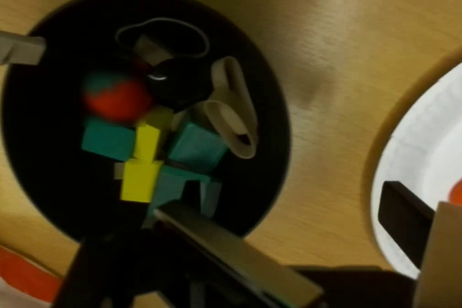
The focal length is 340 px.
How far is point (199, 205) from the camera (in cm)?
13.4
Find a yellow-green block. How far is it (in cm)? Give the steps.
Pixel: (140, 172)
Edge pixels: (123, 178), (155, 182)
Span in the image = √((155 - 123)² + (182 - 178)²) = 32 px
True span ≈ 2.4 cm
Distance = focal length × true span / span in the image = 340 × 2.4 / 32 = 25.5 cm
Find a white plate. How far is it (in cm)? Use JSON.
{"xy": [453, 141], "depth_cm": 25.6}
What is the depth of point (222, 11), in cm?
23.3
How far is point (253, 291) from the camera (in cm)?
7.7
